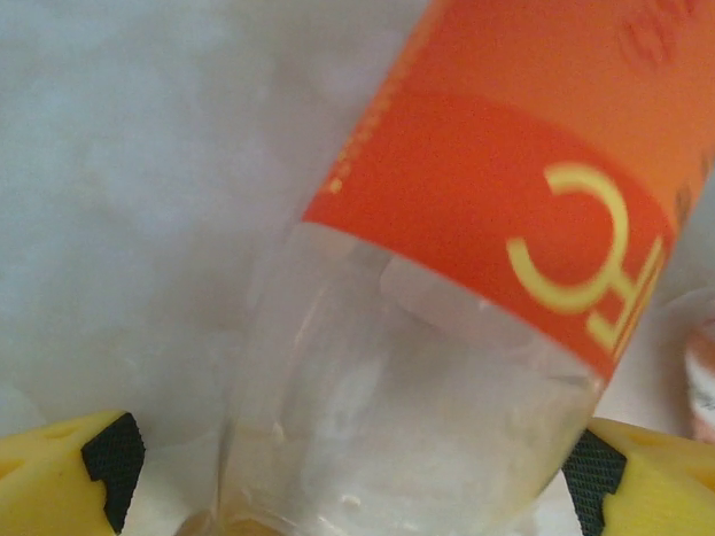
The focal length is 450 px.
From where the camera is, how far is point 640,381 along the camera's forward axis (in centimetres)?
13.0

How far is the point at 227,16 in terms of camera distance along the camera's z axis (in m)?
0.10

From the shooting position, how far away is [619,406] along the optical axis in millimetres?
128

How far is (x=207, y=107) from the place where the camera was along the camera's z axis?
0.10 meters

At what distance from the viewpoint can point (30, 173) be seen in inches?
3.61

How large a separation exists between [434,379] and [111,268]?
75 mm

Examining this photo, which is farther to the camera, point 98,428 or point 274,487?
point 274,487

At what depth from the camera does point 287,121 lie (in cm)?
10.6

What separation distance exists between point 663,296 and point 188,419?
0.14m

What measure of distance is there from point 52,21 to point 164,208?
0.148 ft

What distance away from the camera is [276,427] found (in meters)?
0.10

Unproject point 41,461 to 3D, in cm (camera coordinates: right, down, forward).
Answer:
(-4.8, 3.0, 6.7)

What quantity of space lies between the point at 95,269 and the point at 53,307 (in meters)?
0.01

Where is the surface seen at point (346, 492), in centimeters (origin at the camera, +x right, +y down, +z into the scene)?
(-0.3, 5.1, 10.1)

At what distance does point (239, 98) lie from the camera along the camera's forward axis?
0.339 feet

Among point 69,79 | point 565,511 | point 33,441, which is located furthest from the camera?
point 565,511

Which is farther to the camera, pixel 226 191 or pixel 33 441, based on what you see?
pixel 226 191

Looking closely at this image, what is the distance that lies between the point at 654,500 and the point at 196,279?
93mm

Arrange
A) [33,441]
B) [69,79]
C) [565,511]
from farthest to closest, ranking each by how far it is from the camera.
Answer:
[565,511], [69,79], [33,441]

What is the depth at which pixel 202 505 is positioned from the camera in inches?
3.87

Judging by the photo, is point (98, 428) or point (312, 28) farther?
point (312, 28)

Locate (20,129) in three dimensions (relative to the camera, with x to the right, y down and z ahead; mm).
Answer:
(-70, -29, 91)
